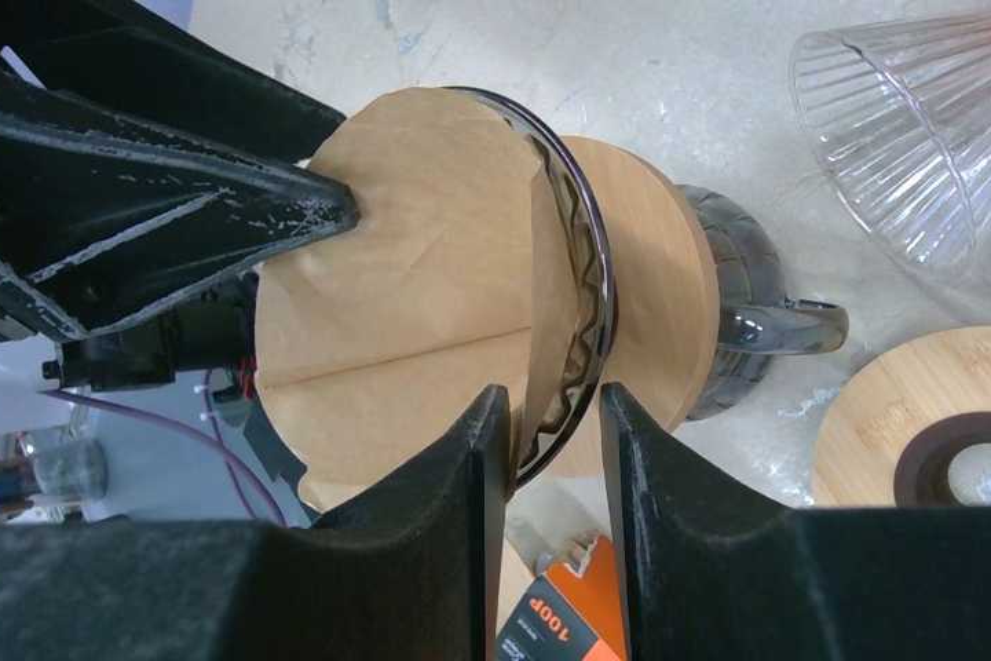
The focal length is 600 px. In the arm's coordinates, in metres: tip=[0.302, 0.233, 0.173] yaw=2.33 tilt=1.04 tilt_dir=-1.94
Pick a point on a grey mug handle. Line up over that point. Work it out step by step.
Grey mug handle: pixel (796, 329)
Where the gripper would land: (749, 417)
Error right in the picture ≈ 0.041 m
Error up in the picture ≈ 0.033 m
Picture right, in the arm's axes = (cos(yaw), sin(yaw)) = (cos(2.33), sin(2.33)) = (-0.688, 0.725)
Picture up, in the arm's axes = (-sin(yaw), cos(yaw)) = (-0.725, -0.688)
Move = error right × picture right + error up × picture up = 0.041 × (-0.688, 0.725) + 0.033 × (-0.725, -0.688) = (-0.052, 0.007) m
Goal = tip + move = (0.302, 0.233) + (-0.052, 0.007) = (0.250, 0.240) m
Length of the move = √((-0.052)² + 0.007²) = 0.052 m
Lined up already (within 0.02 m)? 0.052 ≥ 0.02, so no
